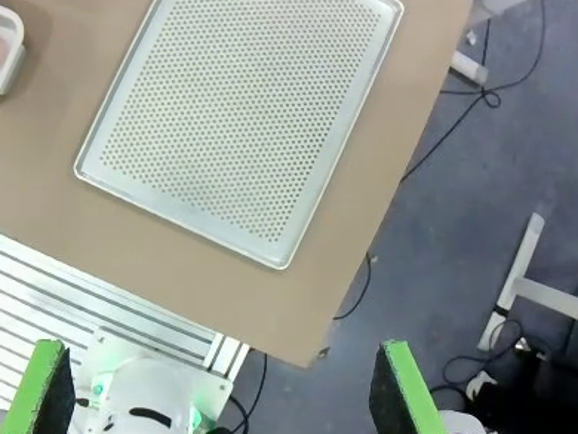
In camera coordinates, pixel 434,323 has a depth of 1760mm.
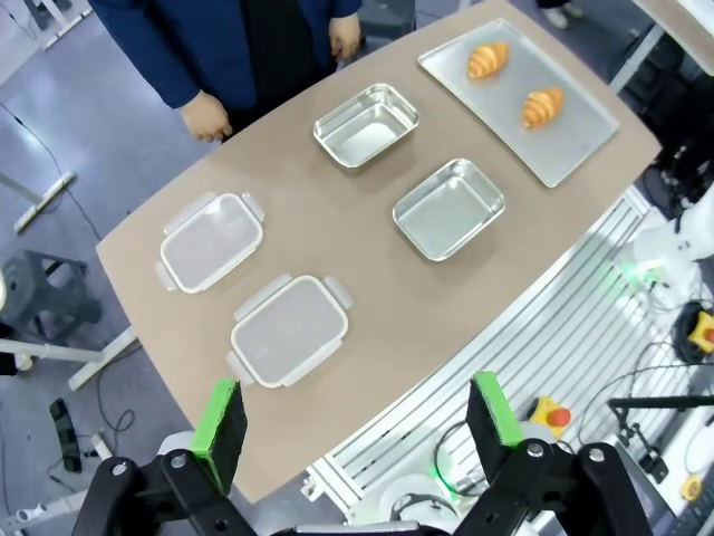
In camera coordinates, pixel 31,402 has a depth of 1484mm.
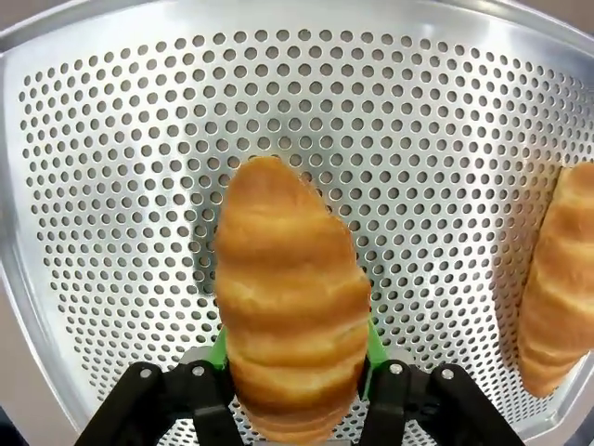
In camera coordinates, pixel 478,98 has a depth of 123mm.
